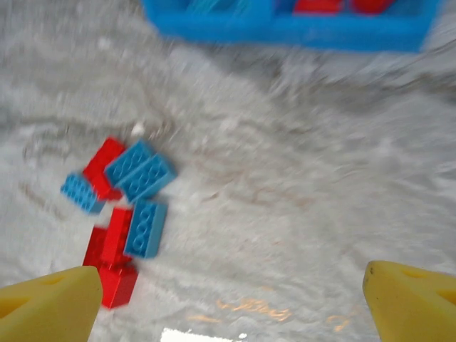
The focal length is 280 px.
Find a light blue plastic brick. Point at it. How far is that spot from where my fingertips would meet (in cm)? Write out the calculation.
Where the fingertips would meet: at (232, 276), depth ≈ 9.3 cm
Light blue plastic brick: at (149, 214), depth ≈ 32.4 cm
Forward = object depth - fingertip depth = 32.4 - 9.3 = 23.1 cm
Right of the fingertips ≈ -9.3 cm
Down from the fingertips ≈ 1.4 cm
Straight-line distance = √(forward² + right² + down²) = √(23.1² + (-9.3)² + 1.4²) = 24.9 cm
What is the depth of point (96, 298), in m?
0.092
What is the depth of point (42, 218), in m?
0.406
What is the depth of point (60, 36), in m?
0.488
